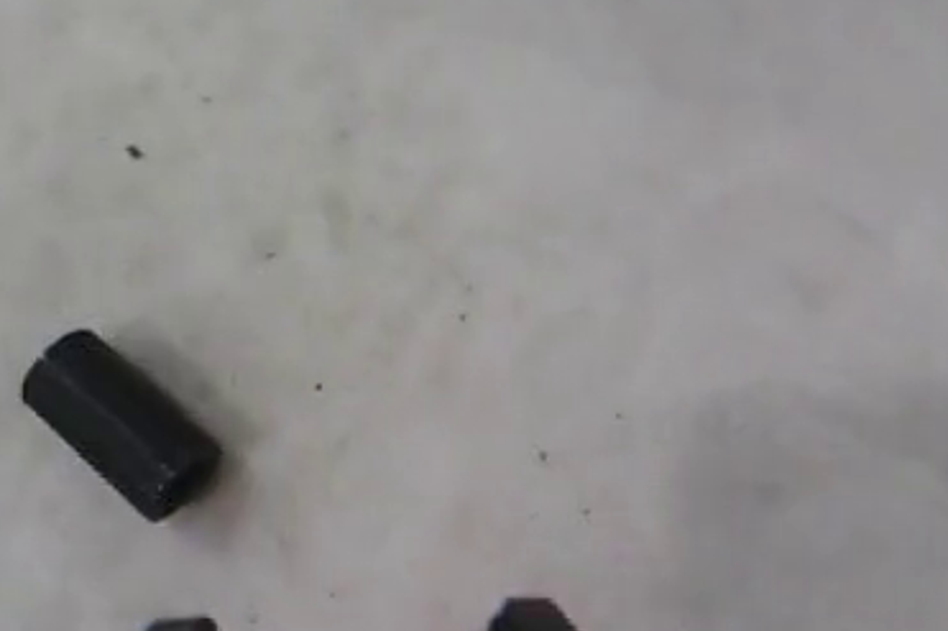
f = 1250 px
distance camera the sleeve
[millimetres] Number only. 227
What does the sleeve measure across? [millimetres] Number only. 19
What's the physical length of the sleeve? [millimetres] Number only. 39
